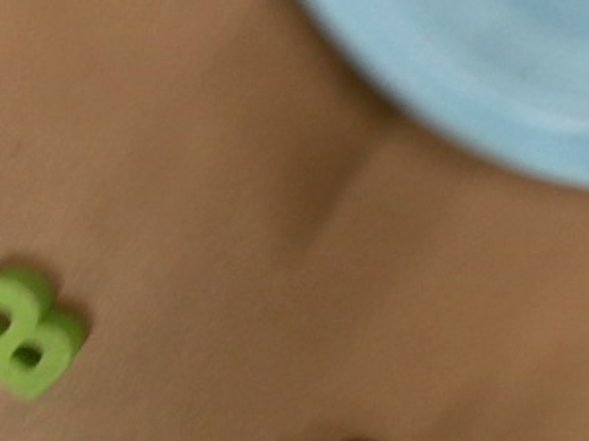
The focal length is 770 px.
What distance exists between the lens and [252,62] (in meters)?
0.190

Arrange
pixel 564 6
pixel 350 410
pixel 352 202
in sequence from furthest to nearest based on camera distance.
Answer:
pixel 350 410
pixel 352 202
pixel 564 6

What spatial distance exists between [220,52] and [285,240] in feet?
0.168

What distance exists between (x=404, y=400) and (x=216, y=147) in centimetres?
9.0

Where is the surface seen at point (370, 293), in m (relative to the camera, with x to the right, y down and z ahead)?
(0.021, 0.020, 0.210)

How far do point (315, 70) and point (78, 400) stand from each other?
113 millimetres

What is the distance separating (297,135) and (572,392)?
11.0 cm

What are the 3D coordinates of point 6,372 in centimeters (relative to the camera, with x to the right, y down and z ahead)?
(-7.3, 3.9, 21.2)

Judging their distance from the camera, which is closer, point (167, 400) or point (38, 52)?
point (38, 52)

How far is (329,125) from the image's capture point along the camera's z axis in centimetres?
19.4

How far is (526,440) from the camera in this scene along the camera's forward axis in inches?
8.81

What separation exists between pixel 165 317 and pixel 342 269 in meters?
0.049

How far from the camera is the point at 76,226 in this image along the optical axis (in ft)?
0.678

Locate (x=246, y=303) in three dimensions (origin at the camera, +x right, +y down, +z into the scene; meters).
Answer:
(-0.012, 0.022, 0.212)

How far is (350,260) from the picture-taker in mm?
206

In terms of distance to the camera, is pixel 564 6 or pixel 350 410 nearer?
pixel 564 6

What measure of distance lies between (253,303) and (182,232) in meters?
0.027

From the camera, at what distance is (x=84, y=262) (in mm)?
210

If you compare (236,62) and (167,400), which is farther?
(167,400)

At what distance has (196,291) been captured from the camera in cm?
21.1

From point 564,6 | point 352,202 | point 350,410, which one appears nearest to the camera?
point 564,6

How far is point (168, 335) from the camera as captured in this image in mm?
216

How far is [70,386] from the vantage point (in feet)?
0.730
